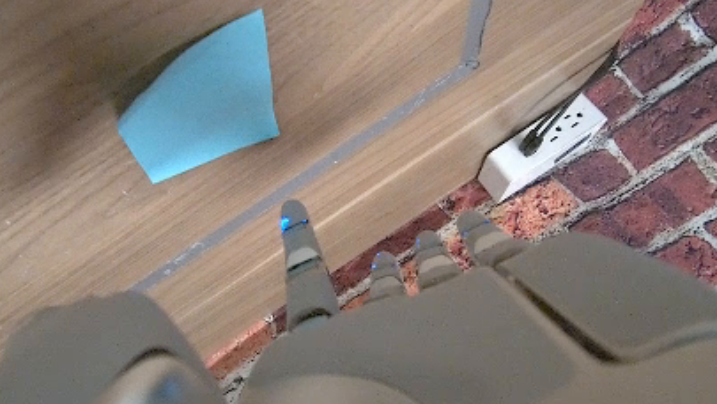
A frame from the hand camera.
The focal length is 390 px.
**the depth at point 648,202? Use a full sentence.**
Point 648,202 sits 58.0 cm from the camera.

**Could you check if the sticky note is closer to the camera than 10 cm?**
No

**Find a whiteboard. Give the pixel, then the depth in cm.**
This photo doesn't show any whiteboard.

